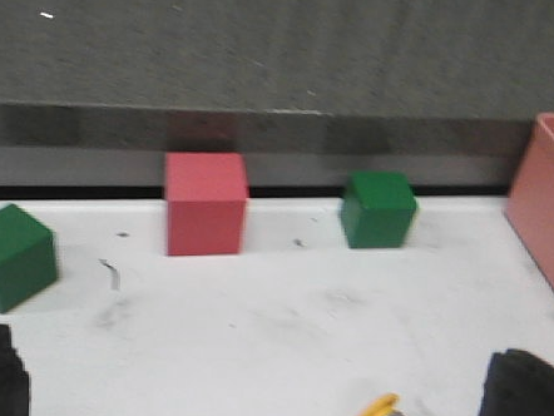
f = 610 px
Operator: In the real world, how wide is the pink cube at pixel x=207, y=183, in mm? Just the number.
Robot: 57
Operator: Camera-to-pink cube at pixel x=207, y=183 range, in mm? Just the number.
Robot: 467
